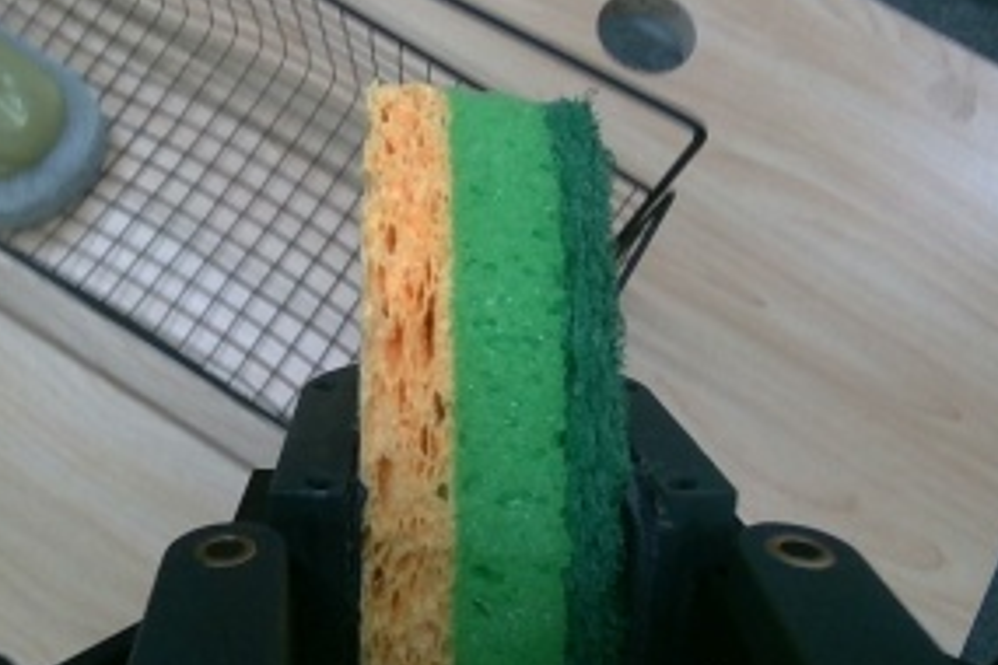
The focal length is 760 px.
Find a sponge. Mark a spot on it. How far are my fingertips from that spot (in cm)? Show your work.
Where the fingertips would meet: pixel (465, 421), depth: about 11.2 cm
Sponge: pixel (491, 344), depth: about 7.5 cm
Forward = object depth - fingertip depth = 7.5 - 11.2 = -3.7 cm
Right of the fingertips: about 0.0 cm
Down from the fingertips: about -1.0 cm
Straight-line distance = sqrt(forward^2 + right^2 + down^2) = sqrt((-3.7)^2 + 0.0^2 + (-1.0)^2) = 3.8 cm
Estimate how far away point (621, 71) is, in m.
0.368
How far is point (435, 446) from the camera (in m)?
0.073
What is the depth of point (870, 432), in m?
0.330
